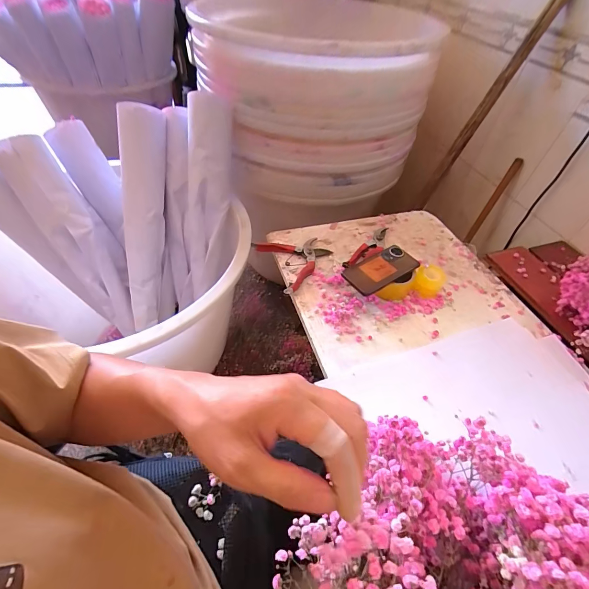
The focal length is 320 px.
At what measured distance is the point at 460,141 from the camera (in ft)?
3.174

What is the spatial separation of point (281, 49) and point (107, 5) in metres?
1.079

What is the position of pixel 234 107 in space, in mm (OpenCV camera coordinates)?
(-156, -489, 830)

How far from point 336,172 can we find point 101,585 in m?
0.919

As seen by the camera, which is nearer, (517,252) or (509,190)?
(517,252)

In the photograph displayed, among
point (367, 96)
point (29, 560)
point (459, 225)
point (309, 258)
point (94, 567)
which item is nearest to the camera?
point (29, 560)

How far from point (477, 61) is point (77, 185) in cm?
130.3

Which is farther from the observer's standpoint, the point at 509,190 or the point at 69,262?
the point at 509,190

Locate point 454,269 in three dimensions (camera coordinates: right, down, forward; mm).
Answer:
(377, -58, 750)

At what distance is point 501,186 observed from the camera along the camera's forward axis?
100.1 cm

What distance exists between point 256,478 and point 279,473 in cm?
1.4

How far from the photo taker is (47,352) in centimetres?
30.8

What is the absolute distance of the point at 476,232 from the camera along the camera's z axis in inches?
42.84

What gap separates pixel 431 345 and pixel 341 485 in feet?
1.520

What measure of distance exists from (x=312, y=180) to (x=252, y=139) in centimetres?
20.0

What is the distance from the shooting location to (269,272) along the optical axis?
4.897 feet

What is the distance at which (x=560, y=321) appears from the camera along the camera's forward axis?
0.690 meters

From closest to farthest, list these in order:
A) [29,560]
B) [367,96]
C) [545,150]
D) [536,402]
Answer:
[29,560], [536,402], [367,96], [545,150]

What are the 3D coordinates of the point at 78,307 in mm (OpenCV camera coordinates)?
(-657, 39, 967)

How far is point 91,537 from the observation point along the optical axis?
225 millimetres

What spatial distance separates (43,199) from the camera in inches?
31.19

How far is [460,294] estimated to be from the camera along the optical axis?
0.697 metres

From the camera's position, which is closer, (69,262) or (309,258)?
(309,258)
